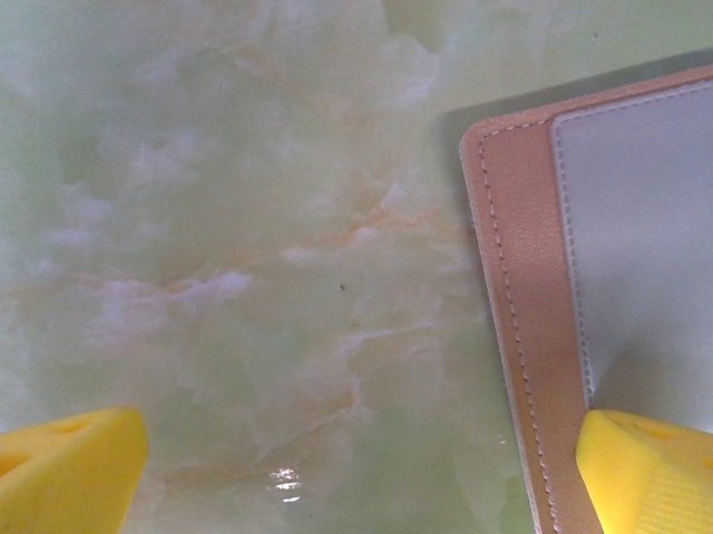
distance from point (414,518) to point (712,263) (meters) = 0.08
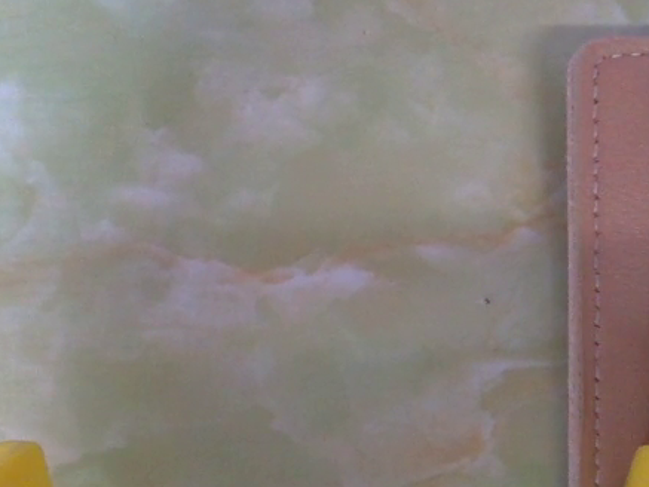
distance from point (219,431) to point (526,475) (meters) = 0.05
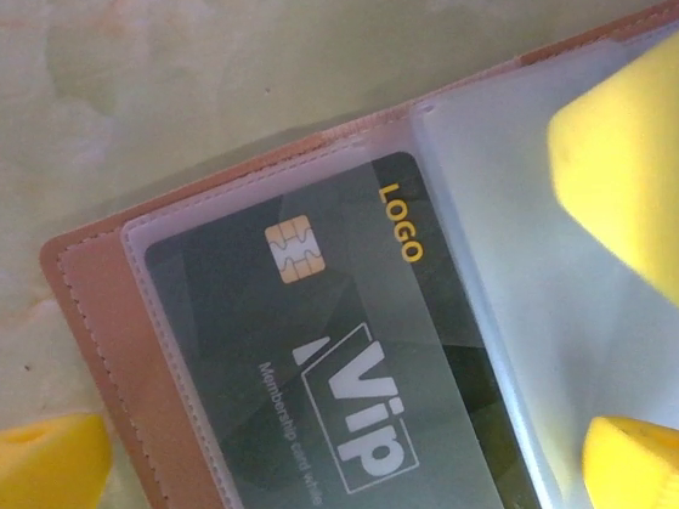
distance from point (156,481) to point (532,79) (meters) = 0.11
